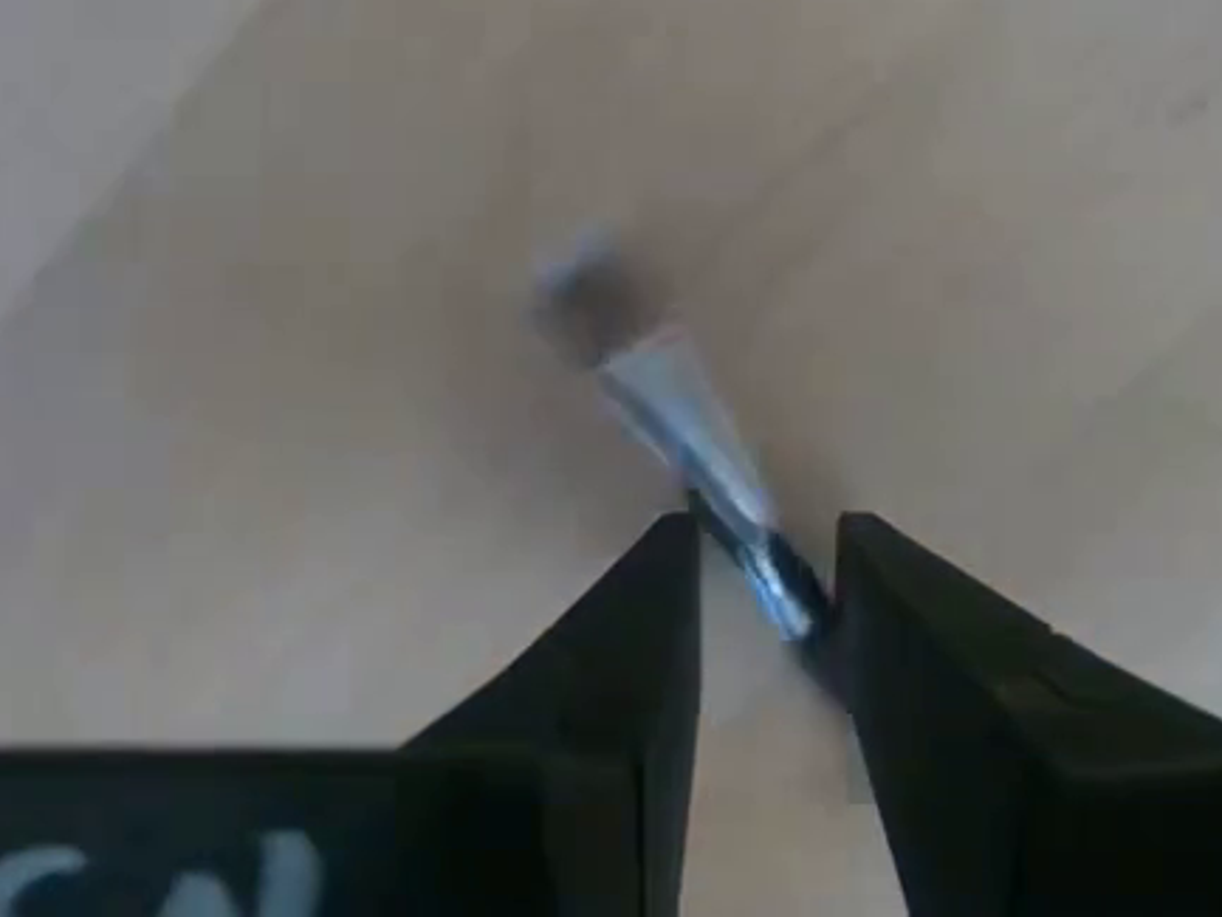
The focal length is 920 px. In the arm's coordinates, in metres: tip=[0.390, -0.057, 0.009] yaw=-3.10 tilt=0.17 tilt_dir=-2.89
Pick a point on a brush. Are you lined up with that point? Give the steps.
Brush: pixel (681, 424)
Spot straight below the gripper: (753, 562)
Gap right in the picture ≈ -0.008 m
Gap up in the picture ≈ 0.017 m
Picture right, in the arm's axes = (cos(yaw), sin(yaw)) = (cos(-3.10), sin(-3.10)) = (-0.999, -0.042)
Picture up, in the arm's axes = (-sin(yaw), cos(yaw)) = (0.042, -0.999)
Move = gap right × picture right + gap up × picture up = -0.008 × (-0.999, -0.042) + 0.017 × (0.042, -0.999) = (0.009, -0.017) m
Goal = tip + move = (0.390, -0.057) + (0.009, -0.017) = (0.399, -0.074) m
Distance to move = √(0.009² + (-0.017)²) = 0.019 m
Lined up (within 0.02 m)? 0.019 < 0.02, so yes
